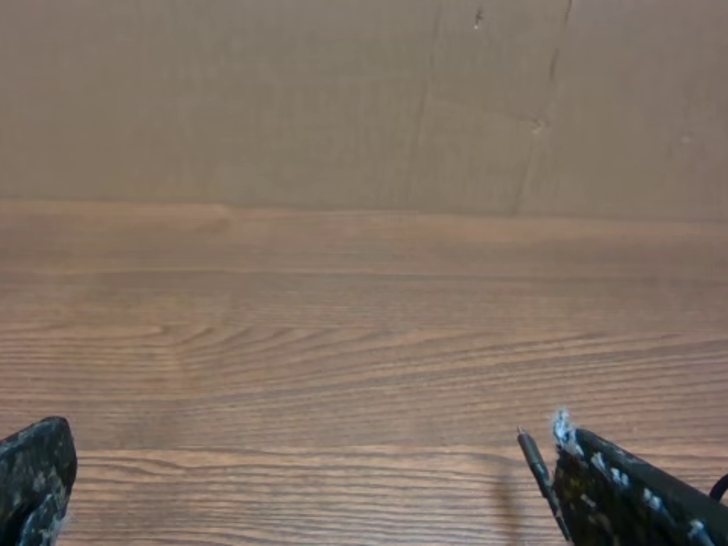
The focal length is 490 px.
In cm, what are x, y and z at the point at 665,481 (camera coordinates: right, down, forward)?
(4.3, 3.0, 7.5)

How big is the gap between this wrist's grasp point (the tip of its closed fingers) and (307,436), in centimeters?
22.3

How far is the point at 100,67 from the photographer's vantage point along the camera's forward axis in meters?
0.510

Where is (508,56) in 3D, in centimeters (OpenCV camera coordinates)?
(16.1, -24.3, 56.7)

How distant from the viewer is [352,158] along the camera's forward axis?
0.598 meters

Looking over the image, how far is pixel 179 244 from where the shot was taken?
0.501 metres

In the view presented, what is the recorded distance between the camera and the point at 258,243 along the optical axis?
0.521 metres

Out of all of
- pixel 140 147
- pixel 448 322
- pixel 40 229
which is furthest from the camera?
pixel 140 147

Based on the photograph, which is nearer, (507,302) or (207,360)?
(207,360)

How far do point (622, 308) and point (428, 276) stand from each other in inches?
7.16

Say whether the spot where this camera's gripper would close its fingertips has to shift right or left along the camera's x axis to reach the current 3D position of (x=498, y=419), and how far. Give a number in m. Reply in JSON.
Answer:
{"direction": "right", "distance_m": 0.098}

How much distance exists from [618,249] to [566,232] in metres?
0.059

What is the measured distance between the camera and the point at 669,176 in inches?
26.30

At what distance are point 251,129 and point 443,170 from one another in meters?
0.240

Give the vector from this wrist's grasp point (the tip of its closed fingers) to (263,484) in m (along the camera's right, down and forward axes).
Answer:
(-0.048, 0.085, 0.177)

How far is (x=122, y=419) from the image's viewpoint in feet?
0.977

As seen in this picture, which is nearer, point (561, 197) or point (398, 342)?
point (398, 342)

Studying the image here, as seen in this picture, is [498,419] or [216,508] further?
[498,419]

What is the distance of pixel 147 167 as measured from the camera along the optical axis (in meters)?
0.568

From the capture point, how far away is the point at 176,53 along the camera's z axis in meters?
0.516

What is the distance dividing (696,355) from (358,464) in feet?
1.019

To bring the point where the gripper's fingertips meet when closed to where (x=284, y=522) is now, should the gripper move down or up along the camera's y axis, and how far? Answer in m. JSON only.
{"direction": "down", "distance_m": 0.097}

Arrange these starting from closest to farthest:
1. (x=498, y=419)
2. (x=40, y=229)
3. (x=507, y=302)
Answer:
1. (x=498, y=419)
2. (x=507, y=302)
3. (x=40, y=229)

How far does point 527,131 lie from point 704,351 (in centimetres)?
30.9

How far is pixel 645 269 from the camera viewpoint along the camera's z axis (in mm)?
558

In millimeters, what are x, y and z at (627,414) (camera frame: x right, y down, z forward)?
(182, 99, 357)

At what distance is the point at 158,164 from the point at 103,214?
0.086 m
